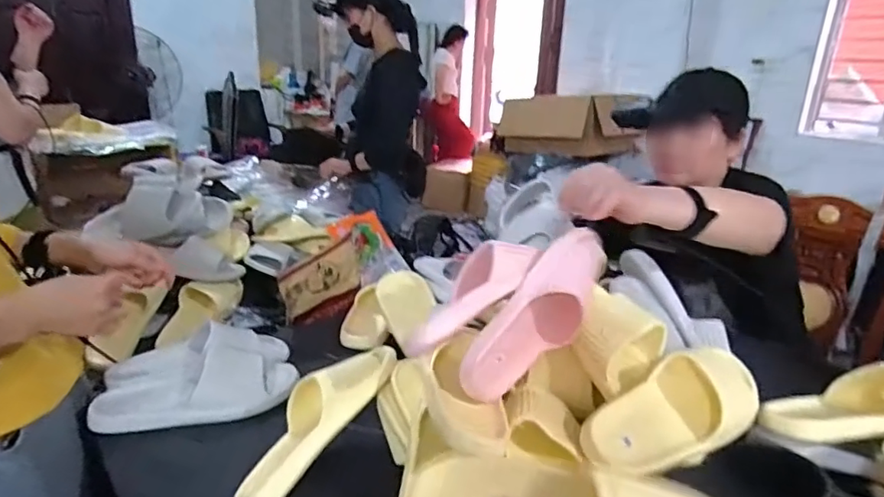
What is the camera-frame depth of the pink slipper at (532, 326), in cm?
61.1
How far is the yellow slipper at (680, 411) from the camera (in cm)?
59.7
